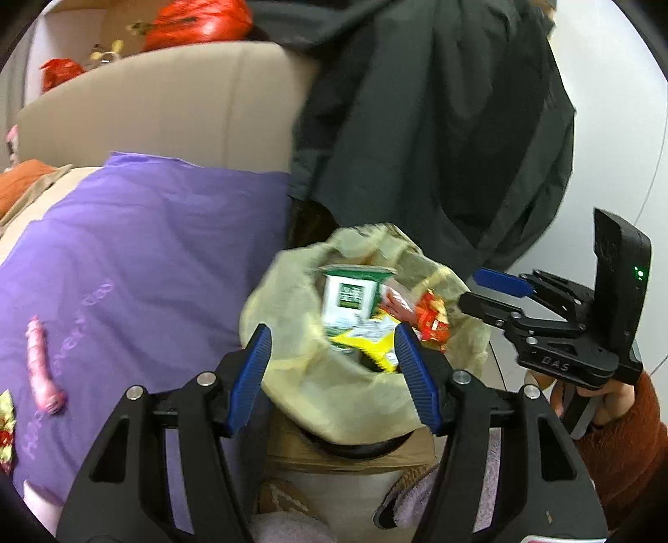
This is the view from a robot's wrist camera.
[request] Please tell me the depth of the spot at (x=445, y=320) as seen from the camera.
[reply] 27.1 cm
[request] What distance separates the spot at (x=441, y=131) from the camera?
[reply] 38.5 cm
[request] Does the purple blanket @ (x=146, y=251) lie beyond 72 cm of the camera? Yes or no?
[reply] no
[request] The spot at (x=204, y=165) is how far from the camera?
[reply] 56.7 cm
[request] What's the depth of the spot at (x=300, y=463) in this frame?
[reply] 31.6 cm
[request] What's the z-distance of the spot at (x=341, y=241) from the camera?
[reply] 30.6 cm
